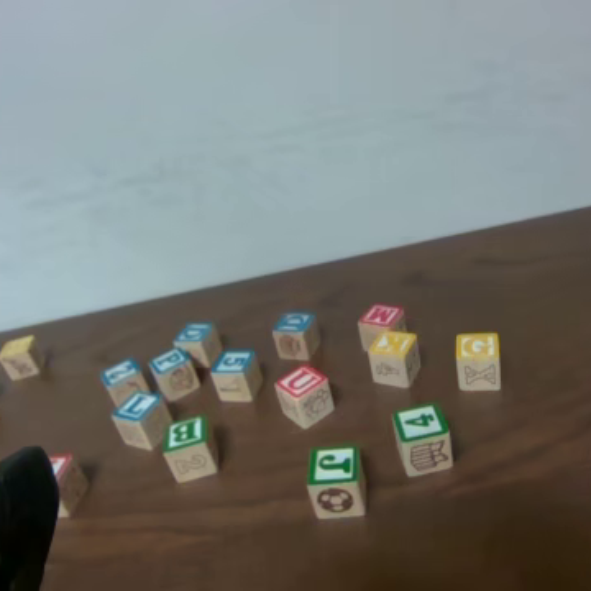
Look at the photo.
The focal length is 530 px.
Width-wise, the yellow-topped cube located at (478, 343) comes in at 2.9 cm.
